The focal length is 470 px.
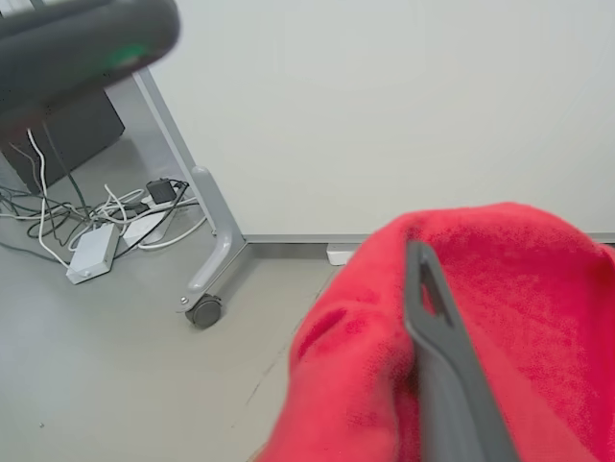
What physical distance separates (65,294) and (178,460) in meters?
0.666

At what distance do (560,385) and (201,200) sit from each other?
0.923 meters

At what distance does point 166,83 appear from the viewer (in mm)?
858

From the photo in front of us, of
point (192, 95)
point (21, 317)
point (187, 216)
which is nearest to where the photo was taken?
point (192, 95)

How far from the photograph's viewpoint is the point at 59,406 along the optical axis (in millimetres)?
907

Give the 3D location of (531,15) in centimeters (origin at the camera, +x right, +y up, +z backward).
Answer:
(27.2, 26.8, -53.7)

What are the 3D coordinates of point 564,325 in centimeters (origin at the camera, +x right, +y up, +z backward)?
(6.6, -2.5, -11.1)

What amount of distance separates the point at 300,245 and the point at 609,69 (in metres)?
0.704

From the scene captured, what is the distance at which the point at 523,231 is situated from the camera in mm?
110

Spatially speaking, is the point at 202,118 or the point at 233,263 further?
the point at 233,263

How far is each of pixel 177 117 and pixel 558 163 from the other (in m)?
0.658

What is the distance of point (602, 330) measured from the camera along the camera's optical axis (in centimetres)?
11.0

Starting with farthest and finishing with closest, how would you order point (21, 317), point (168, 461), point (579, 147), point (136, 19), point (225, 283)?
point (21, 317)
point (225, 283)
point (168, 461)
point (579, 147)
point (136, 19)

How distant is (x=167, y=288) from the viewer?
110.3 cm

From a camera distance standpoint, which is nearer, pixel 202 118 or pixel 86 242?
pixel 202 118

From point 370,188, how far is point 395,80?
0.202m

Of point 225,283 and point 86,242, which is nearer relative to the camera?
point 225,283

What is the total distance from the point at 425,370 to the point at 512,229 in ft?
0.181

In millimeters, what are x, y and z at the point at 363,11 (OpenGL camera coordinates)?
(74, 298, -631)

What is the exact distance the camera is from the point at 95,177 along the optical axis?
1.965m

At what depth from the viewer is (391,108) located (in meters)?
0.697

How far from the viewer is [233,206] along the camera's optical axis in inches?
38.52

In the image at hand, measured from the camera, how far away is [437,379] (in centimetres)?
6.8
